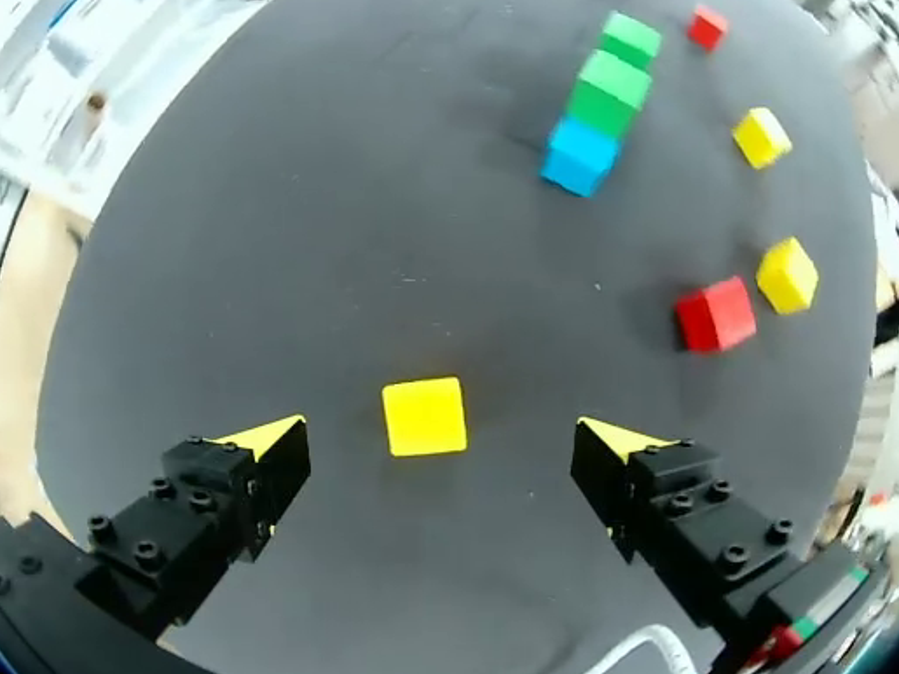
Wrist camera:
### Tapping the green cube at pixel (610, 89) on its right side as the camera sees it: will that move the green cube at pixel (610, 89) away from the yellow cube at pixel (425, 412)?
No

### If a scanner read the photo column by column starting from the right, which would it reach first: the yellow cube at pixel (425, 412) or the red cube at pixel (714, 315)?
The red cube

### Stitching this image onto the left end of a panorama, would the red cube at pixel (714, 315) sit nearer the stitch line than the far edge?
Yes

